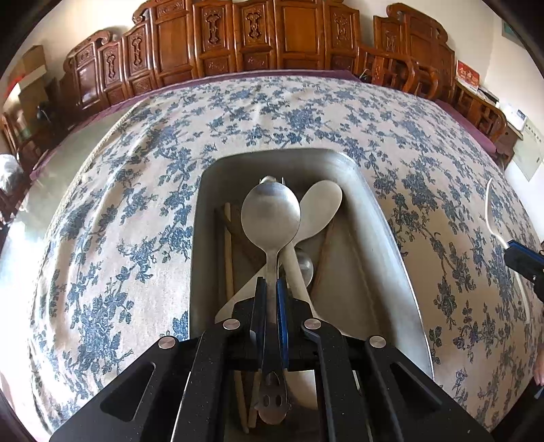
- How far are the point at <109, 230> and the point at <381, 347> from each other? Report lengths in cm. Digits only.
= 26.6
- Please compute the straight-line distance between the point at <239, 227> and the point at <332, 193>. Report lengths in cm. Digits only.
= 8.7
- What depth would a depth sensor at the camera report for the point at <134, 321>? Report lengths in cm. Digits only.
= 13.6
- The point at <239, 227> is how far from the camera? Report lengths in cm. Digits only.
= 18.2
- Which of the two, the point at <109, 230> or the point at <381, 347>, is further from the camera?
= point at <109, 230>
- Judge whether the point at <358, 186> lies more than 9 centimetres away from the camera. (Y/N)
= Y
